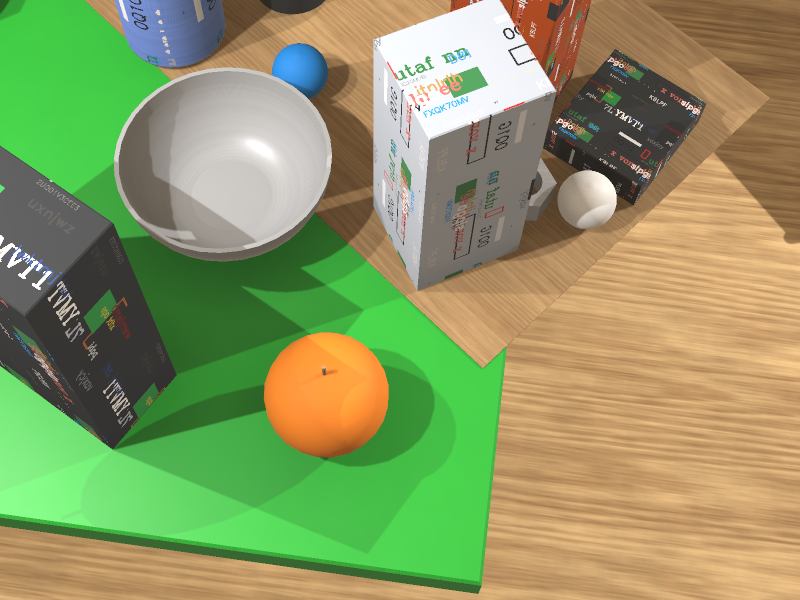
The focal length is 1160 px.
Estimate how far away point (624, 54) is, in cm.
83.7
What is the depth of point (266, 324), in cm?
77.0
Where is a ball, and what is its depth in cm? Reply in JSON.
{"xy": [301, 68], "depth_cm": 81.2}
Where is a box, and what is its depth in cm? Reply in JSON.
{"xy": [624, 125], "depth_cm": 81.1}
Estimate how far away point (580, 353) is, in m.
1.599
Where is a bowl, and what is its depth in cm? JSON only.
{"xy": [223, 163], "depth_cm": 81.6}
